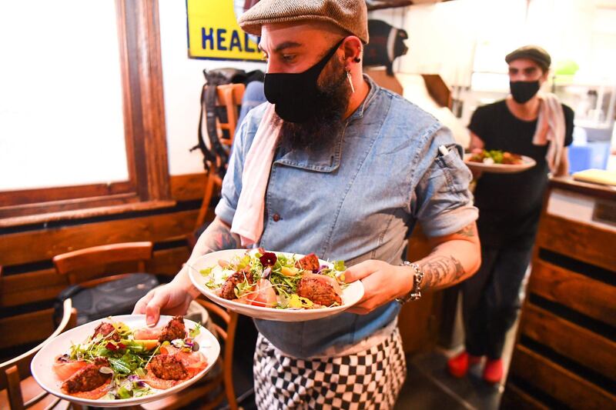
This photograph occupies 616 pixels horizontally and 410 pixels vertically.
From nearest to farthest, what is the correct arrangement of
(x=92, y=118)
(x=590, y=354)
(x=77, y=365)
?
(x=77, y=365) → (x=590, y=354) → (x=92, y=118)

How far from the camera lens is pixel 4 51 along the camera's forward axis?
188 centimetres

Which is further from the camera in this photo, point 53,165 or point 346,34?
point 53,165

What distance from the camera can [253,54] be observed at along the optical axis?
7.58 feet

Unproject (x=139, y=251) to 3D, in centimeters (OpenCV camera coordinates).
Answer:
(-75, 21, 188)

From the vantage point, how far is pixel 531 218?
83.0 inches

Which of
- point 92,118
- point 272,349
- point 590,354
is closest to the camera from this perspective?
point 272,349

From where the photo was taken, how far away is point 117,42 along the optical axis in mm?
2070

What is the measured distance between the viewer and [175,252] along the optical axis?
8.49 ft

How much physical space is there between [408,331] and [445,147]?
5.70 ft

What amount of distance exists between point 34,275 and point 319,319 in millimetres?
1796

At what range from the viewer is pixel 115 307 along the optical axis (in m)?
1.78

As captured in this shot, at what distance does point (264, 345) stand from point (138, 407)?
51 centimetres

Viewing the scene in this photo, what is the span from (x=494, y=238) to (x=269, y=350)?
4.81ft

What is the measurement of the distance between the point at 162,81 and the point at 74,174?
2.19 feet

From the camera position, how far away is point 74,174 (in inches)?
86.7

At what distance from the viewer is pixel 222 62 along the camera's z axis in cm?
226

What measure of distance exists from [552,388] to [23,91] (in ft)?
9.38

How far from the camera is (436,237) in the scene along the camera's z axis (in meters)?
1.19

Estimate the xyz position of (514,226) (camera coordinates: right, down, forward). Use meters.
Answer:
(1.06, 0.11, 2.17)

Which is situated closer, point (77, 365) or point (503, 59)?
point (77, 365)

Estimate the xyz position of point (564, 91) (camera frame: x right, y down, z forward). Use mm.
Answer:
(1094, -486, 1800)

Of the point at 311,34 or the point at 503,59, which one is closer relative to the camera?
the point at 311,34
